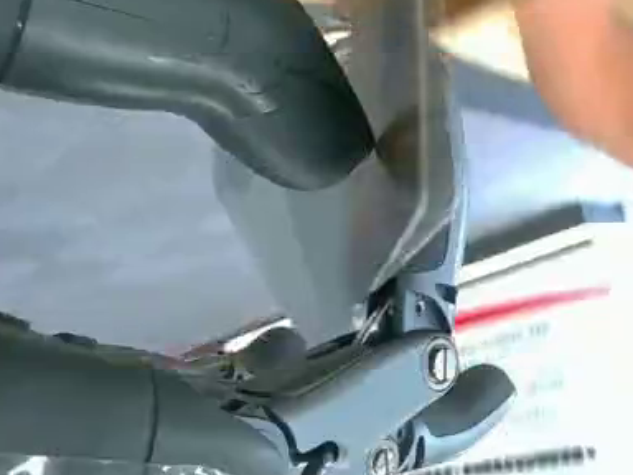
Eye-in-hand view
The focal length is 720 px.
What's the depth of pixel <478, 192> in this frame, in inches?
Close to 165.4 in.
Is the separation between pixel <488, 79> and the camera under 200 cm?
no
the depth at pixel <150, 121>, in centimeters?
The camera is 236.7 cm from pixel <150, 121>.
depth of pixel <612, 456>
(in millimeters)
It's about 5095 mm away.
